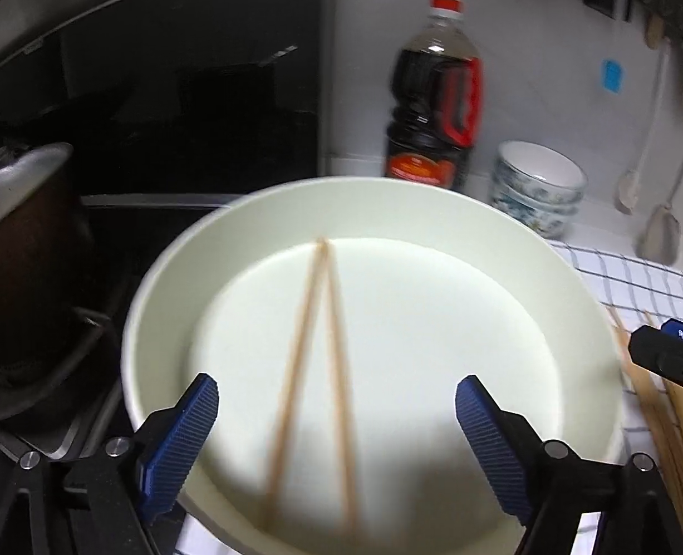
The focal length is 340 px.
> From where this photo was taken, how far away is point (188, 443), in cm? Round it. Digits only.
8
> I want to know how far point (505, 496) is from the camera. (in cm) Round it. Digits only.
7
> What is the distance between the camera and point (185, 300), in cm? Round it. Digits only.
21
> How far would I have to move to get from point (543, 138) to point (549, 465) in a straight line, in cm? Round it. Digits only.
46
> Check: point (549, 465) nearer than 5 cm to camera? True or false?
false
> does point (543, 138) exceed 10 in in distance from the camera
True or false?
true
